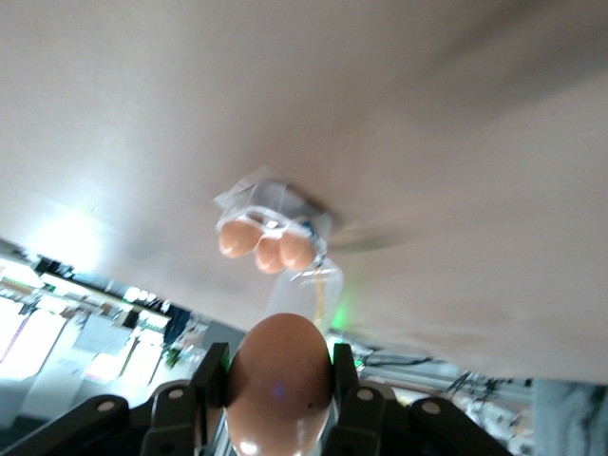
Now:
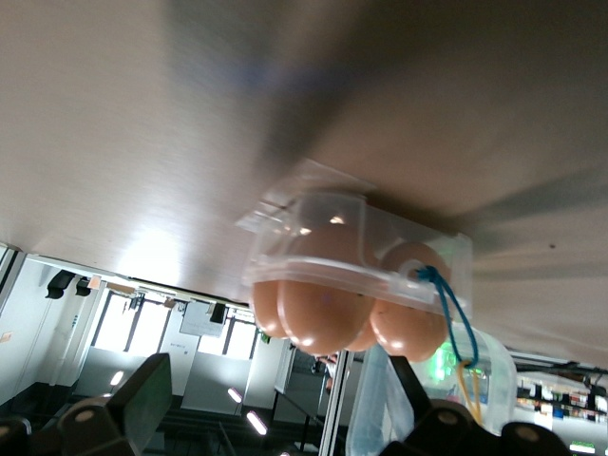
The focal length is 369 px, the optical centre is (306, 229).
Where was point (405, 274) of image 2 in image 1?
[297, 221]
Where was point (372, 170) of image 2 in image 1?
[290, 173]
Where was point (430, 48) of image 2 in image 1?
[307, 136]
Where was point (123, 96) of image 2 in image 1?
[200, 126]
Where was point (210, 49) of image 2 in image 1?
[244, 121]
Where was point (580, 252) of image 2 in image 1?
[374, 228]
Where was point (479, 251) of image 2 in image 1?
[336, 227]
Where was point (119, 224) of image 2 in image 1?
[119, 194]
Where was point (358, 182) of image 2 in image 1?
[284, 179]
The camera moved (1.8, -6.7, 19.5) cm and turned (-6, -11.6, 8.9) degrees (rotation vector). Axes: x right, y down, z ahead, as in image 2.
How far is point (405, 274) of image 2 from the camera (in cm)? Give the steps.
In image 1: (297, 221)
Lens distortion: small
Without the rotation = (297, 221) rotated by (6, 11.6, -8.9) degrees = (368, 177)
Parallax in y = 177 - 274 = -97 px
Pixels from centre = 177 - 229 = -52 px
Depth = (focal length * move down - pixels from centre * move ahead) / parallax = (369 * (-6.7) - (-52) * 19.5) / (-97) = (-2472.3 - (-1014)) / (-97) = -1458.3 / (-97) = 15.0 cm
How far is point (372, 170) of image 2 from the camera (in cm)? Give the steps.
In image 1: (290, 173)
Lens distortion: small
Without the rotation = (290, 173) rotated by (6, 11.6, -8.9) degrees = (354, 129)
Parallax in y = 129 - 170 = -41 px
Pixels from centre = 129 - 229 = -100 px
Depth = (focal length * move down - pixels from centre * move ahead) / parallax = (369 * (-6.7) - (-100) * 19.5) / (-41) = (-2472.3 - (-1950)) / (-41) = -522.3 / (-41) = 12.7 cm
